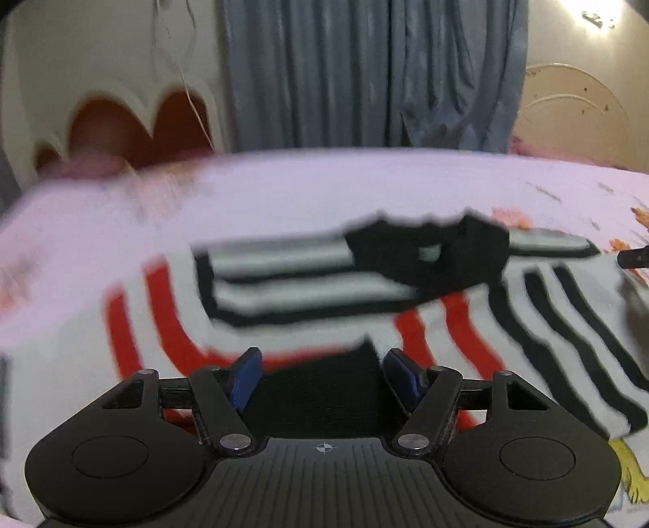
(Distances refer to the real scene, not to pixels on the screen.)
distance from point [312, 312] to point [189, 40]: 154 centimeters.
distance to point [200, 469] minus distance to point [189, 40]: -93 centimeters.
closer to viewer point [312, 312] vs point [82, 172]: Point [312, 312].
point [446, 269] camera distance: 21 centimeters.
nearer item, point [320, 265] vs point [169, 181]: Point [320, 265].
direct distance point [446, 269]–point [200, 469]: 20 centimeters.
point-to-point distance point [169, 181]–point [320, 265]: 30 centimeters.
